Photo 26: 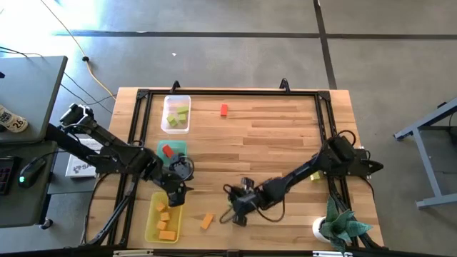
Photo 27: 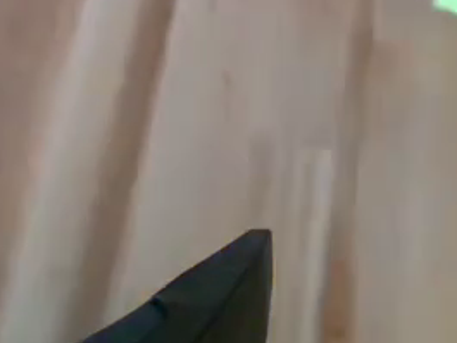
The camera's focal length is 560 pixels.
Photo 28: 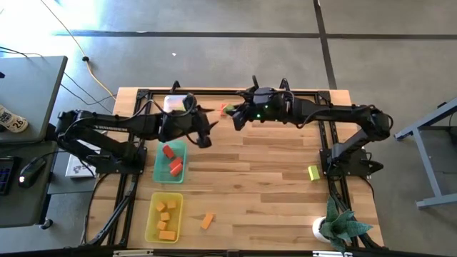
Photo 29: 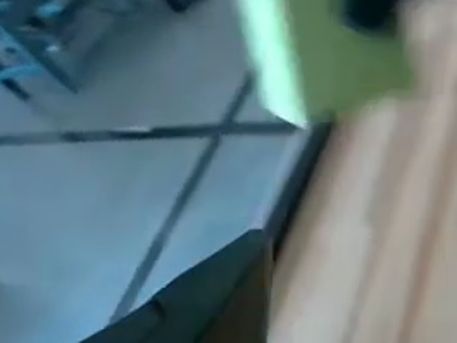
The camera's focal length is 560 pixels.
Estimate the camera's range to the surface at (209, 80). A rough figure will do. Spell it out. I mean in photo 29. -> Two hundred seventy-nine centimetres
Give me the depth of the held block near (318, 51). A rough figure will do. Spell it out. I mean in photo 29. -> Thirteen centimetres
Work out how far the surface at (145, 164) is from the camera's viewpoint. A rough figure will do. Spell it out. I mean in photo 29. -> Two hundred sixty-three centimetres
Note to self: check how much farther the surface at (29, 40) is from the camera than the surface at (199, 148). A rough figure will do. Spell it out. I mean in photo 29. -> One hundred eighteen centimetres
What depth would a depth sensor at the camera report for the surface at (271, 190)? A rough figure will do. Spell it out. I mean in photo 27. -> Twenty-six centimetres
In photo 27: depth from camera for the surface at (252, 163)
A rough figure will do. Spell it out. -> Twenty-six centimetres
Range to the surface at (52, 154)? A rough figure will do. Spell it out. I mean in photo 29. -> Three hundred twenty-six centimetres
